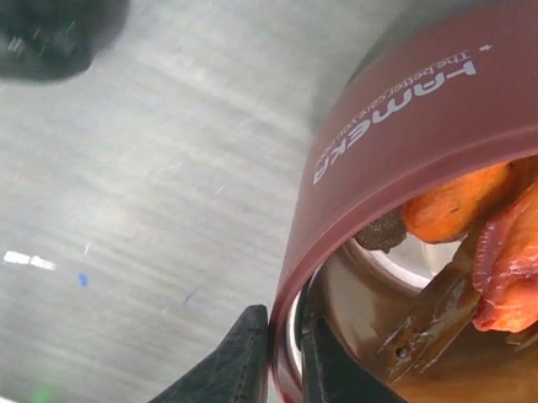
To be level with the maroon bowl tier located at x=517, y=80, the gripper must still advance 11 mm.
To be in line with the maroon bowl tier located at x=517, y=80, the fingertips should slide 47 mm right.
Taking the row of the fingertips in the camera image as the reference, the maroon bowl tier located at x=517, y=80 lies above it.
